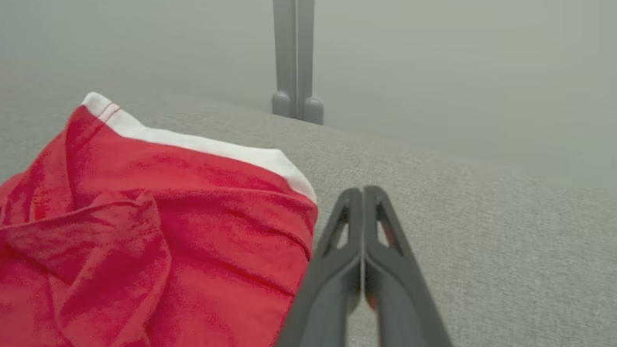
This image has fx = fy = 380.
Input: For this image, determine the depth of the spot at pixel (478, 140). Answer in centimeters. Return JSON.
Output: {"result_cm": 68.7}
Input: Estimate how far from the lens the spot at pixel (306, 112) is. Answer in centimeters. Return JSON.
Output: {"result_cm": 78.7}
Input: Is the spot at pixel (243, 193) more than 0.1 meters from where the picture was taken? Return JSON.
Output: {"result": true}
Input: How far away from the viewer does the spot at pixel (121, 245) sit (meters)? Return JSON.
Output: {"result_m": 0.175}
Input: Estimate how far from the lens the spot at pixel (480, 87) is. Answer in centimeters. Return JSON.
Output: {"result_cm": 63.4}
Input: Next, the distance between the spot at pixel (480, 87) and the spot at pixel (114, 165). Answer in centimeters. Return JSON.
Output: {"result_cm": 59.7}
